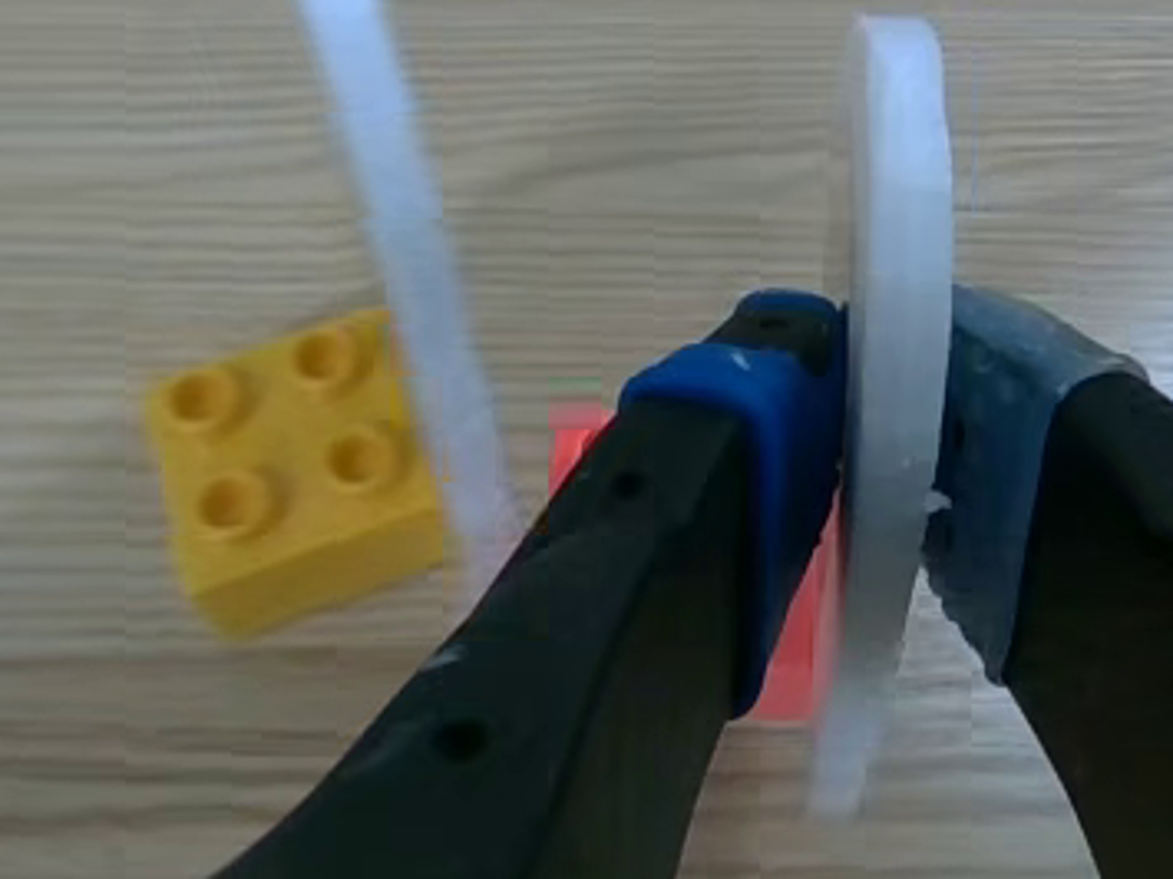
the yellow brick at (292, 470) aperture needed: 1.2 in.
